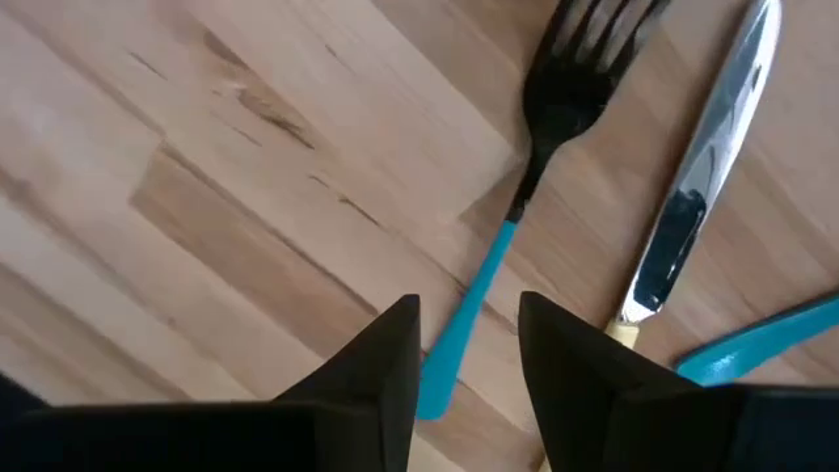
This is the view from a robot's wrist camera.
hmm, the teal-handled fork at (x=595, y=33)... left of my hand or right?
Easy: right.
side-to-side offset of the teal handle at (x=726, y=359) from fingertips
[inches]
4.0 in right or so.
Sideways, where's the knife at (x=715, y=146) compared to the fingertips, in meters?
Estimate: 0.077 m right.
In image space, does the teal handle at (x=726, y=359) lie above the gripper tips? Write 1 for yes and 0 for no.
0.
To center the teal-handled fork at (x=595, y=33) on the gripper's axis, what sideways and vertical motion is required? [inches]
Move 1.5 in right and 2.7 in up.
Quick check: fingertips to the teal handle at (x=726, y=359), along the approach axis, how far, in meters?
Around 0.036 m to go.
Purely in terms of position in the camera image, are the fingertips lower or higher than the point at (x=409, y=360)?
The fingertips are higher in the camera image.
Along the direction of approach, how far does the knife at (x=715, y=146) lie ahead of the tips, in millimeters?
That'd be 33 mm.
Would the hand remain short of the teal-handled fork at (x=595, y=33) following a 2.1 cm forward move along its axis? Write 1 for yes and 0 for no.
1
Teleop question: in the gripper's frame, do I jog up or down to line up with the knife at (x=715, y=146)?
Move the gripper up.
